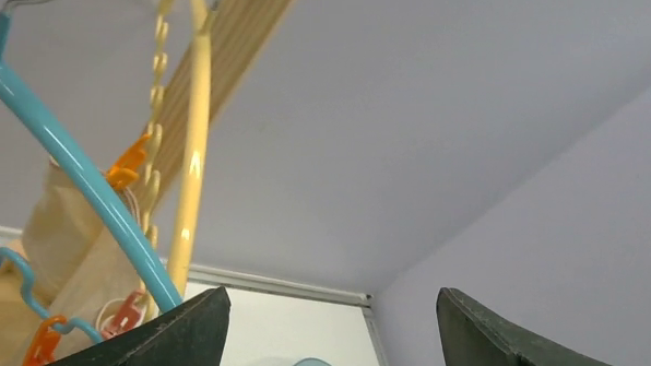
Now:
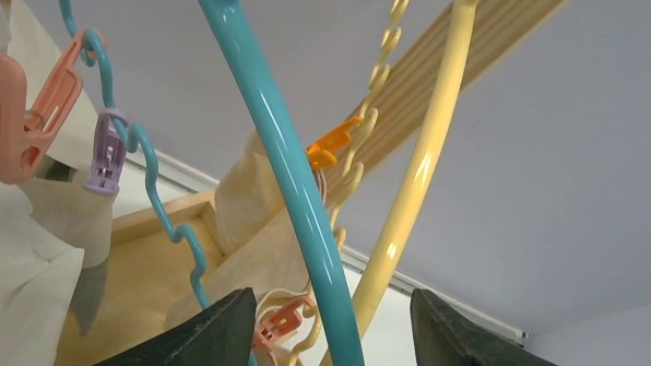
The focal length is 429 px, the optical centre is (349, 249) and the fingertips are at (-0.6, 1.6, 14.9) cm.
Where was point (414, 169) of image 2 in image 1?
[188, 165]
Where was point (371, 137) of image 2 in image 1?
[164, 150]
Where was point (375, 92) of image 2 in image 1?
[157, 111]
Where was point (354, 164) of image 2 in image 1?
[152, 173]
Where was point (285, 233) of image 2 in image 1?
[110, 253]
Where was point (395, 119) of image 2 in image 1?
[181, 132]
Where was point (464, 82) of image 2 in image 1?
[223, 92]
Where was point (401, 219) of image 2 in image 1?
[186, 206]
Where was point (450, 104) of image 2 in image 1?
[206, 112]
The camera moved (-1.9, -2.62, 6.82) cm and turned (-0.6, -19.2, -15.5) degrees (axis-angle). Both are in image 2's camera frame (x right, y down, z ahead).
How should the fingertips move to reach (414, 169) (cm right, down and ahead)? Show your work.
In image 1: (188, 165)
Lens distortion: small
Corrected for the turn = (188, 165) rotated by (0.6, 19.2, 15.5) degrees = (364, 146)
Parallax in x = 364 - 414 = -50 px
Pixels from centre = 364 - 349 = 15 px
Depth = (focal length · move right - pixels from centre · move ahead) / parallax = (429 · (-1.9) - 15 · 6.82) / (-50) = (-815.1 - 102.3) / (-50) = -917.4 / (-50) = 18.3 cm
Right of the camera = (x - centre x) · depth / focal length = (414 - 349) · 18.3 / 429 = 2.8 cm
Down from the camera = (y - centre y) · depth / focal length = (169 - 249) · 18.3 / 429 = -3.4 cm
Offset = (right, down, depth) - fingertips = (2.8, -3.4, 18.3) - (-0.6, 1.6, 14.9) = (3.4, -5.0, 3.4) cm
Would closing now pinch that exact spot? no
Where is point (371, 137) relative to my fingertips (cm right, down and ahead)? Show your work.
In image 1: (164, 150)
Lens distortion: small, but the parallax is too slight for a reliable depth
Estimated depth ≈ 32.1 cm
Right of the camera = (x - centre x) · depth / focal length = (371 - 349) · 32.1 / 429 = 1.6 cm
Down from the camera = (y - centre y) · depth / focal length = (137 - 249) · 32.1 / 429 = -8.4 cm
Offset = (right, down, depth) - fingertips = (1.6, -8.4, 32.1) - (-0.6, 1.6, 14.9) = (2.2, -10.0, 17.2) cm
Would closing now pinch that exact spot? no
